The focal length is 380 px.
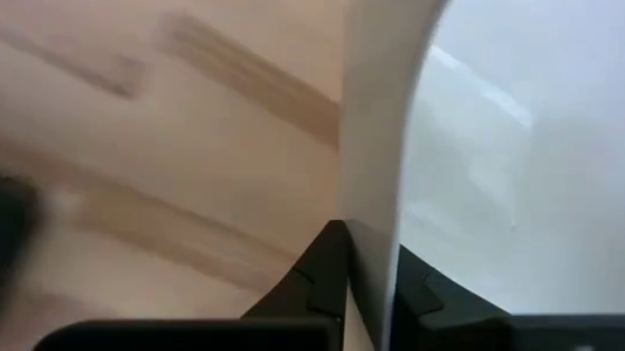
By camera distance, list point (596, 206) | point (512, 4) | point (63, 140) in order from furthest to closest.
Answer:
point (596, 206)
point (512, 4)
point (63, 140)

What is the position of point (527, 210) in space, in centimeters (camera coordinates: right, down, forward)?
(11.2, 1.8, 19.7)

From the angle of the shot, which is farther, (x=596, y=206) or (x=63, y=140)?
(x=596, y=206)

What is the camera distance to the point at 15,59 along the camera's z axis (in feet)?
0.49

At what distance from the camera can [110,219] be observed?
0.17 meters

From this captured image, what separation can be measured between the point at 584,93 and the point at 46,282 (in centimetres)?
27.1

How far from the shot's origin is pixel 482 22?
6.89 inches

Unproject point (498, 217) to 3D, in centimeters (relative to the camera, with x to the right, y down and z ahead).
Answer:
(9.4, 2.1, 19.2)

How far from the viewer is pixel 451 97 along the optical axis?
0.18m

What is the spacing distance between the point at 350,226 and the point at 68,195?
126 mm

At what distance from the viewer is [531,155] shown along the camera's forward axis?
7.61 inches

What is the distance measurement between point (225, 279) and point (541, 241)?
16.5 centimetres

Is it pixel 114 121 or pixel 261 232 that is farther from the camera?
pixel 261 232

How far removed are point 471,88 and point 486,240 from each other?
3.00 inches

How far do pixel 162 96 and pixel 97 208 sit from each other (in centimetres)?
5.5

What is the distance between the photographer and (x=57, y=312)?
166 millimetres

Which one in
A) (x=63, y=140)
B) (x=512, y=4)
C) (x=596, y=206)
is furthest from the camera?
(x=596, y=206)

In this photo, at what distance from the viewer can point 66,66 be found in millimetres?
152

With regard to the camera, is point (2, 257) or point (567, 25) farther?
point (567, 25)

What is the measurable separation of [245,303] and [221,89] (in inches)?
3.91

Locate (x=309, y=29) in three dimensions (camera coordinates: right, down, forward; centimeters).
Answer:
(-0.1, -6.4, 16.8)

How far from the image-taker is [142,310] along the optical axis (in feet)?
0.57

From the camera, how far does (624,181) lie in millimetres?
213
